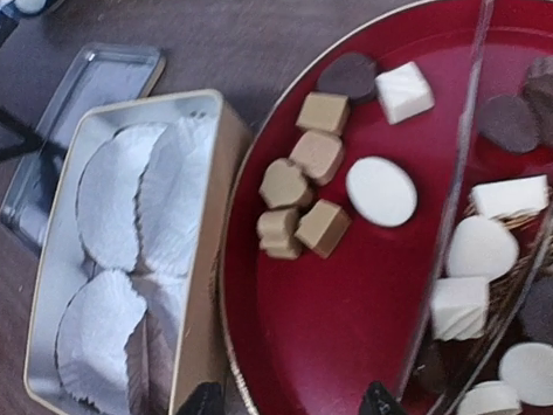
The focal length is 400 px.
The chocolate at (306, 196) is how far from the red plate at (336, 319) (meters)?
0.066
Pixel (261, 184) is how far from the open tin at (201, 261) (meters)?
0.056
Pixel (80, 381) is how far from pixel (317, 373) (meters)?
0.150
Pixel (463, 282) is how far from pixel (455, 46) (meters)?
0.148
